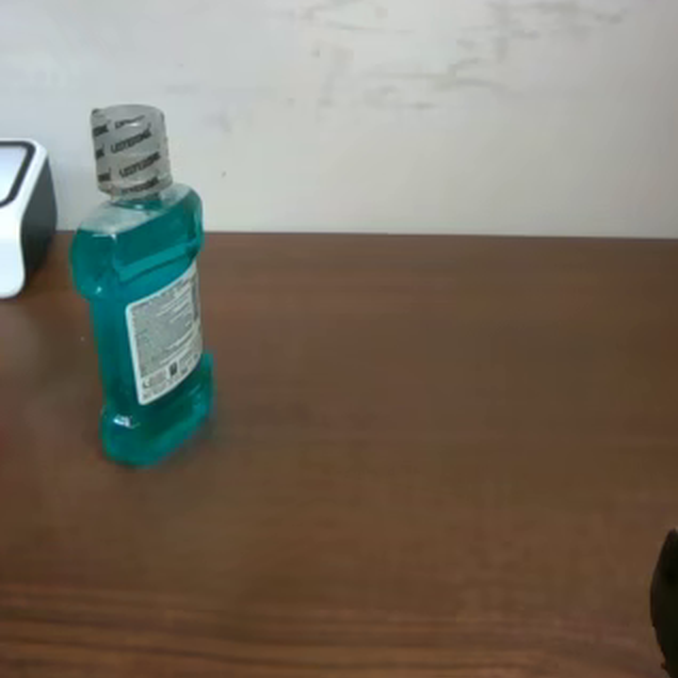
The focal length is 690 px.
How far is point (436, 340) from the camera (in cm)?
47.1
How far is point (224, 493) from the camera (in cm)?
34.4
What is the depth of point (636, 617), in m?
0.28
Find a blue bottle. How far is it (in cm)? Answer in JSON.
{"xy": [137, 239], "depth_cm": 30.1}
